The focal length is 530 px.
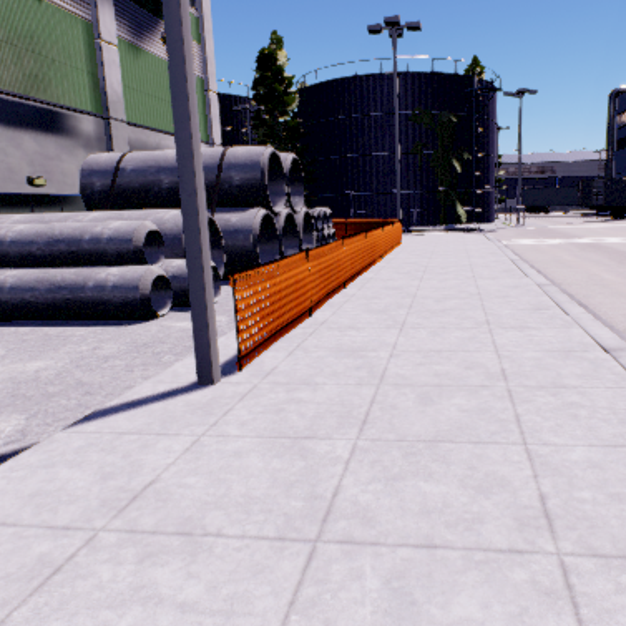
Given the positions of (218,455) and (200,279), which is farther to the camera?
(200,279)

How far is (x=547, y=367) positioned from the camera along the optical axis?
17.7 ft

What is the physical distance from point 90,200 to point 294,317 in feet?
36.0

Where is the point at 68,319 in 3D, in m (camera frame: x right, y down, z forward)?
(-4.35, 0.09, 10.39)

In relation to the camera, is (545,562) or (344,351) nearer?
(545,562)

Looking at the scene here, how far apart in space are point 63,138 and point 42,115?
94 cm

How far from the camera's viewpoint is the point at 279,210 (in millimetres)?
16279

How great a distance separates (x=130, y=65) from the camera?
2016cm

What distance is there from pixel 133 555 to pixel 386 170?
42066 mm

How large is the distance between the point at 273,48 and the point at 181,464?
47.7 m

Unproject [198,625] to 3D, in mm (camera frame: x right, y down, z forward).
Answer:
(-472, 1337, 2423)

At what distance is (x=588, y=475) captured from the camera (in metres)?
3.25

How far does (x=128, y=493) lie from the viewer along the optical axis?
361 centimetres

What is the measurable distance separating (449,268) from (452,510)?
11.9 m

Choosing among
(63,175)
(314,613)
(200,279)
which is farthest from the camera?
(63,175)

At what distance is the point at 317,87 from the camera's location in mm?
44428

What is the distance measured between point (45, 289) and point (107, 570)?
839 centimetres

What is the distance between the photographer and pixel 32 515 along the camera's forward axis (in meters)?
3.47

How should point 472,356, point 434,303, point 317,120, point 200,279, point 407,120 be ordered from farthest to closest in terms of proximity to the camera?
point 317,120 → point 407,120 → point 434,303 → point 472,356 → point 200,279

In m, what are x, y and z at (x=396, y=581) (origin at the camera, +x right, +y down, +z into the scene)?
(0.41, 1.27, 2.53)

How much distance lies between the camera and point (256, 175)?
14888 mm

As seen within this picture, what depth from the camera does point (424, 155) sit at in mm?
41785

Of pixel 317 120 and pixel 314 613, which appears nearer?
pixel 314 613
